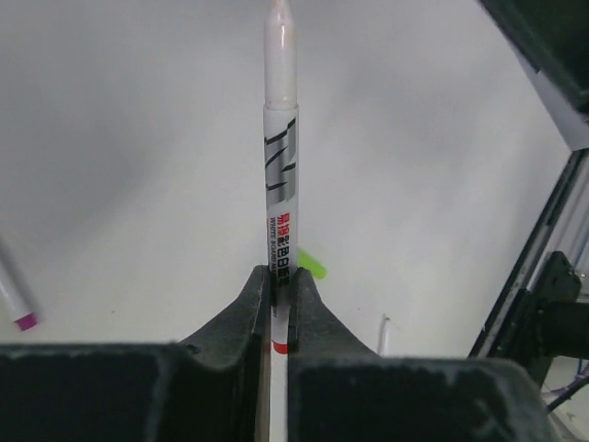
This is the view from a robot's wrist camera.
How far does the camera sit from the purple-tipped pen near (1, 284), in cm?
23.2 cm
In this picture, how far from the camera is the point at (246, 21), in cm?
33.0 cm
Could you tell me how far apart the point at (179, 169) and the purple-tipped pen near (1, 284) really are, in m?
0.128 m
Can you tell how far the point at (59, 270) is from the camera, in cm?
24.7 cm
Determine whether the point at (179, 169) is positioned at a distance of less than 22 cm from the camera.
nope
